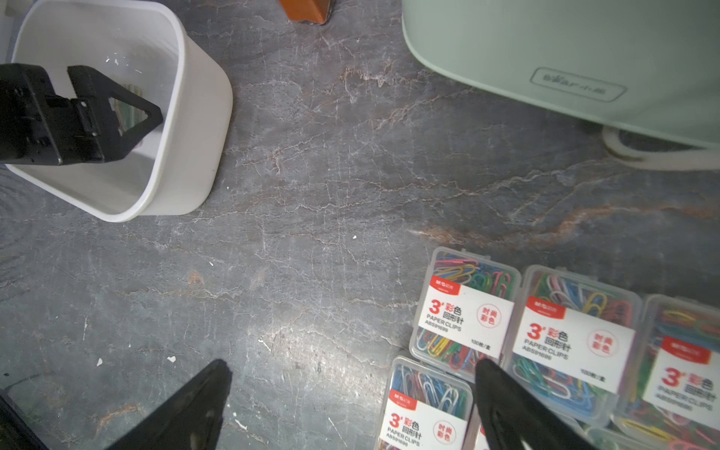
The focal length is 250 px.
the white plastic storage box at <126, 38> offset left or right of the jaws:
24.0 centimetres to the left
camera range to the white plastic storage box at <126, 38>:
26.3 centimetres
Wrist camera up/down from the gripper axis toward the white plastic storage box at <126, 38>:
Up
